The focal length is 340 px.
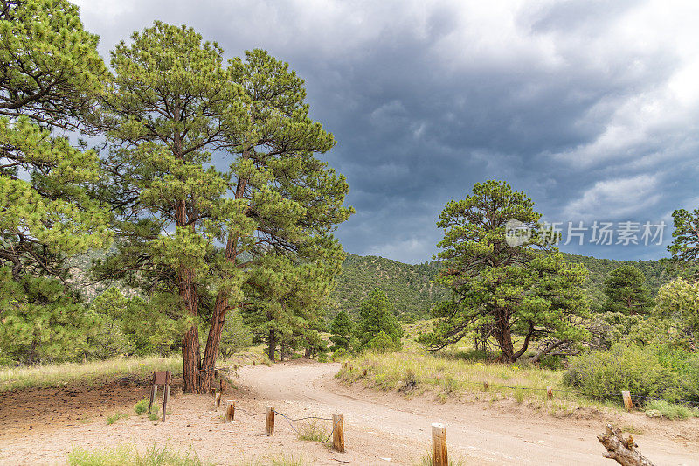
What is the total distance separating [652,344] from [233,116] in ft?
60.1

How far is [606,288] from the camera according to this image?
39406 millimetres

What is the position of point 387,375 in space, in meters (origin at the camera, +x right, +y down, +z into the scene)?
(1.89, 7.10, 16.81)

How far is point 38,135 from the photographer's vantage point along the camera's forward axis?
7727 millimetres

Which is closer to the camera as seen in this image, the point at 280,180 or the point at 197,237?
the point at 197,237

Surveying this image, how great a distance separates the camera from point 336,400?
15.2 m

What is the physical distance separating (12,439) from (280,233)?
857 centimetres

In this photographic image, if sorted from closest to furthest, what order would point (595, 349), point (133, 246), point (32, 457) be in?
point (32, 457) < point (133, 246) < point (595, 349)

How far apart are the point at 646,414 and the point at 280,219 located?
12446 mm

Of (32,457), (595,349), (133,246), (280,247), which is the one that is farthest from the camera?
(595,349)

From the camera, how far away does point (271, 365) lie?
31391mm

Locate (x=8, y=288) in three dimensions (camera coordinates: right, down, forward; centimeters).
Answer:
(-808, 130, 799)

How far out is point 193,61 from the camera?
1195cm

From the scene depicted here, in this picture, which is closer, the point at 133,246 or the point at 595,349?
the point at 133,246

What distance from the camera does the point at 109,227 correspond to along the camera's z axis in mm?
10633

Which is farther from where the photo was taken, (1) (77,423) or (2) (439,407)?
(2) (439,407)

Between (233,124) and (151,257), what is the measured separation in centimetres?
565

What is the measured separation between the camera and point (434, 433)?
4898 millimetres

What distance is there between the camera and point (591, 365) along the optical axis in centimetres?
1150

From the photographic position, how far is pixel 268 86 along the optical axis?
14781mm

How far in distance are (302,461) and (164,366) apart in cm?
1749

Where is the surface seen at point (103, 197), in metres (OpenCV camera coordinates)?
(-8.74, -1.27, 11.98)

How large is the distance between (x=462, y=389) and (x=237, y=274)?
9.80m
